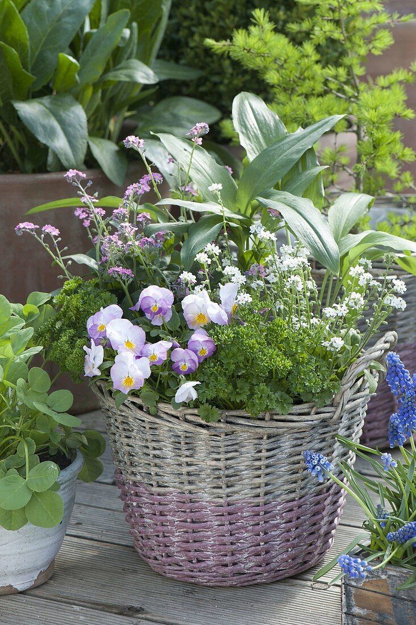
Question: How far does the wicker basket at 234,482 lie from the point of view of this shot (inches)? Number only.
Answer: 40.8

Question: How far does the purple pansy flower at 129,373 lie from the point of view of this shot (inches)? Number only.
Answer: 39.0

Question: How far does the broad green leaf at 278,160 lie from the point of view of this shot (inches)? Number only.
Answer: 43.5

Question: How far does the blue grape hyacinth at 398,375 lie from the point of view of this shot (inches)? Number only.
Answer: 39.0

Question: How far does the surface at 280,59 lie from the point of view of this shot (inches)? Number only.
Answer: 56.2

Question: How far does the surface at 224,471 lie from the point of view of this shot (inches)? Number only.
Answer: 40.6

